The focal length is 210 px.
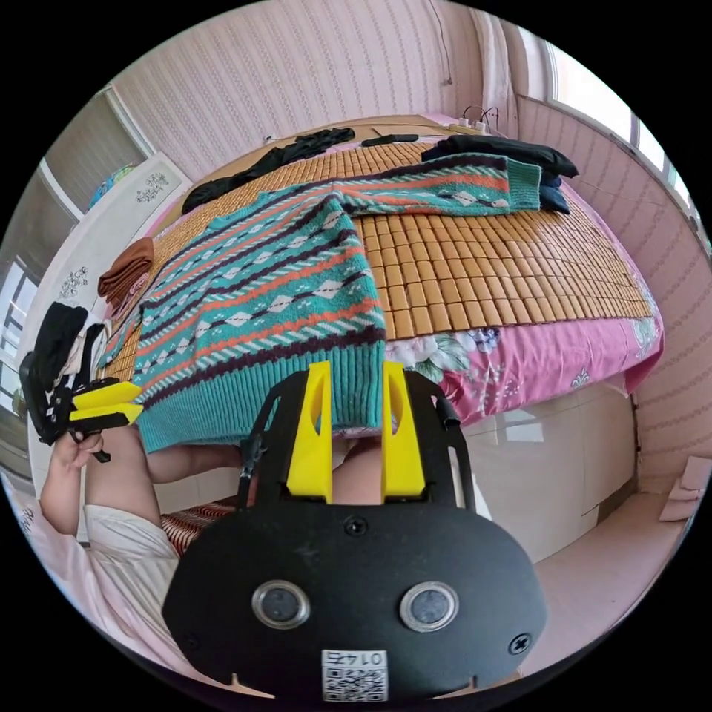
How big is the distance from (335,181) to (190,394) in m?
0.594

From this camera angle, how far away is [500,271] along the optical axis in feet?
0.902

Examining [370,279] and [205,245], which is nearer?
[370,279]

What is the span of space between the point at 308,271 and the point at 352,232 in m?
0.100

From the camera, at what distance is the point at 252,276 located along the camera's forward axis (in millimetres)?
350

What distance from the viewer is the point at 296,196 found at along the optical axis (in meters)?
0.445

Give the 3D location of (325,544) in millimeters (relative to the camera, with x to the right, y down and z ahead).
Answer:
(-7, 45, 39)

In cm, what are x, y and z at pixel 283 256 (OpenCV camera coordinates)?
(-13.6, -19.7, 34.9)

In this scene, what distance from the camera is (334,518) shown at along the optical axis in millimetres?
45

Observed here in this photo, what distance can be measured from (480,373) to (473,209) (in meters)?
0.343

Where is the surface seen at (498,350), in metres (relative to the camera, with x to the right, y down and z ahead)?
(0.192, -0.015, 0.242)

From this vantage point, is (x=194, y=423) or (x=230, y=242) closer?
(x=194, y=423)

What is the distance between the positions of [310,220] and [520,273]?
402 mm

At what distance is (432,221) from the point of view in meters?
0.336

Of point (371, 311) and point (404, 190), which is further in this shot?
point (404, 190)

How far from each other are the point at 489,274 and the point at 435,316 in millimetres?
132

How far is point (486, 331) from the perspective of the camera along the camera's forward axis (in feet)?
0.836

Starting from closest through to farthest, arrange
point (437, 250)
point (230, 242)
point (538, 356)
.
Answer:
point (538, 356) → point (437, 250) → point (230, 242)

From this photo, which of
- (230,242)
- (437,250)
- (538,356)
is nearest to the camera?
(538,356)

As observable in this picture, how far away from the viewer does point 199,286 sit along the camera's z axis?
38.3cm

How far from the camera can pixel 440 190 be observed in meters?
0.329

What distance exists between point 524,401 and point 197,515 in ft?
2.546

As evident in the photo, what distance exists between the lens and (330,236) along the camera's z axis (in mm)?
330
